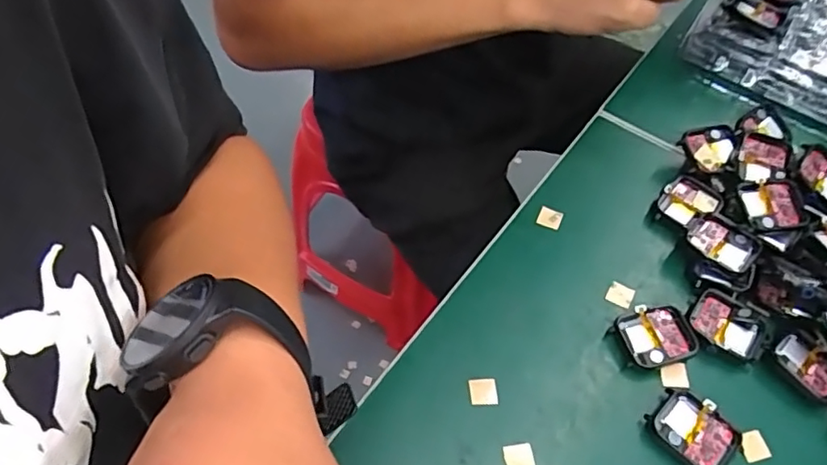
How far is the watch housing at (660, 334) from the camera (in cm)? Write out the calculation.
Edges: (637, 306), (672, 364)
Actual size: about 4.1 cm
Size in the image = sqrt((672 - 637)^2 + (364 - 306)^2) = 68 px
Focal length: about 580 px
Depth = focal length * actual size / size in the image = 580 * 4.1 / 68 = 35.0 cm
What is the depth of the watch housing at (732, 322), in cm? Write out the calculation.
Edges: (690, 308), (763, 343)
Actual size: about 5.0 cm
Size in the image = sqrt((763 - 690)^2 + (343 - 308)^2) = 81 px
Depth = focal length * actual size / size in the image = 580 * 5.0 / 81 = 35.8 cm
